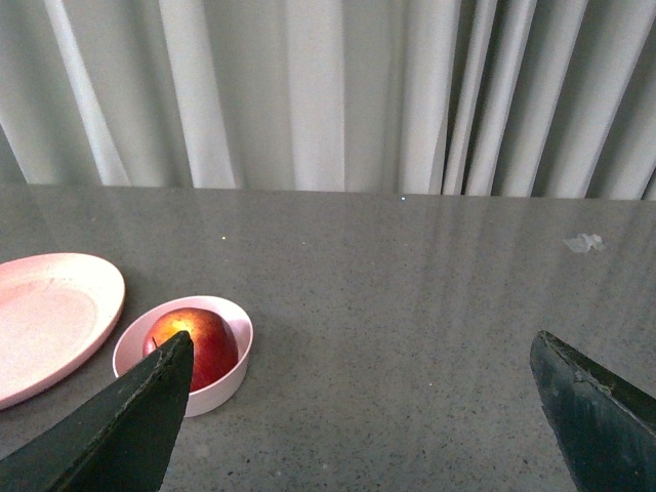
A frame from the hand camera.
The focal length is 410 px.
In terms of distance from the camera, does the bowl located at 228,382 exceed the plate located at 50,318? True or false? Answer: False
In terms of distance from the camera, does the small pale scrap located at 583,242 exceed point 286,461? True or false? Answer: True
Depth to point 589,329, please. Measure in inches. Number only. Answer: 17.2
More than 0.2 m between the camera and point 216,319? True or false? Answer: True
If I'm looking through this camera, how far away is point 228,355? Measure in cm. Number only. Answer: 35.5
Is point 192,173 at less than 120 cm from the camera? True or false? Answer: True
